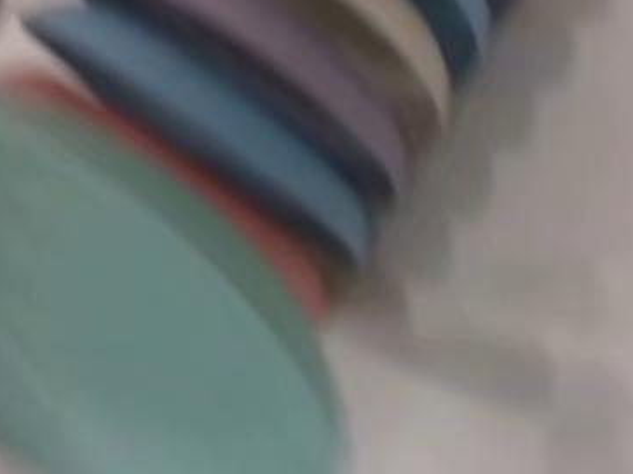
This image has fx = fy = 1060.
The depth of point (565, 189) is 49.9 cm.
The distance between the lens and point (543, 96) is 52.8 cm.
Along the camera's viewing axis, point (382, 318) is 53.2 cm out.
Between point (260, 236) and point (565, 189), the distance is 14.6 cm.
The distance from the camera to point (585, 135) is 50.4 cm.
